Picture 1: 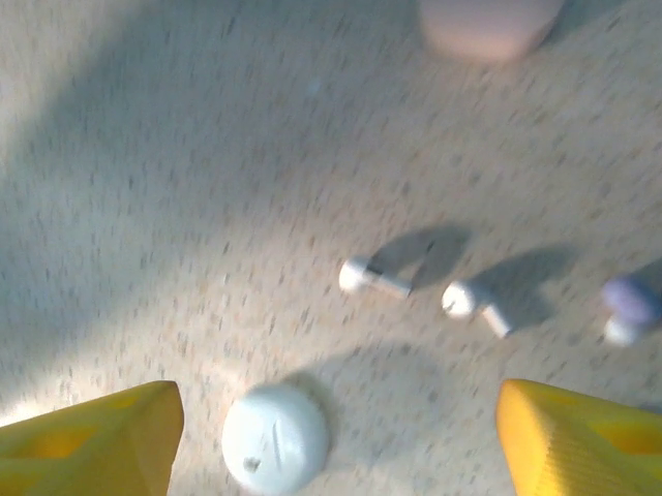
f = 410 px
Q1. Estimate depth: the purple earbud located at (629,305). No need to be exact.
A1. 155 millimetres

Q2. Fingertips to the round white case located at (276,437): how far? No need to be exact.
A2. 97 millimetres

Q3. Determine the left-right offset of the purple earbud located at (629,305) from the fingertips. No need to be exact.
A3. Right: 114 millimetres

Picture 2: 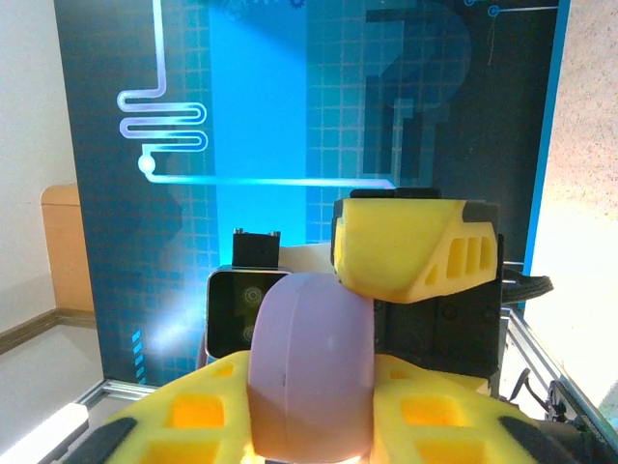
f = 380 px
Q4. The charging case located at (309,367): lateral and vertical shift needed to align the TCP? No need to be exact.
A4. Left: 2 millimetres; up: 16 millimetres

